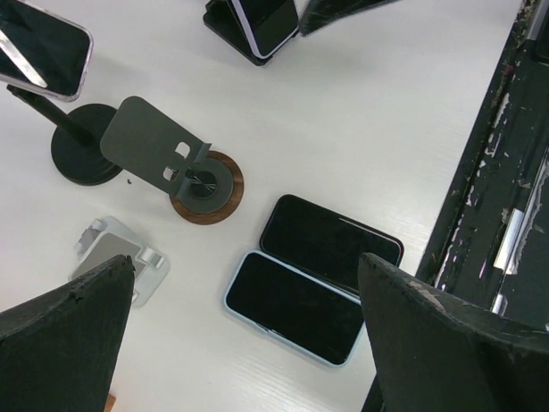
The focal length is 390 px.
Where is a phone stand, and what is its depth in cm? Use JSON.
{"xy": [149, 145], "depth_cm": 38.1}
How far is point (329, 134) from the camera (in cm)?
47.2
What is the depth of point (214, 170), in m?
0.473
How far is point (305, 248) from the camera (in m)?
0.436
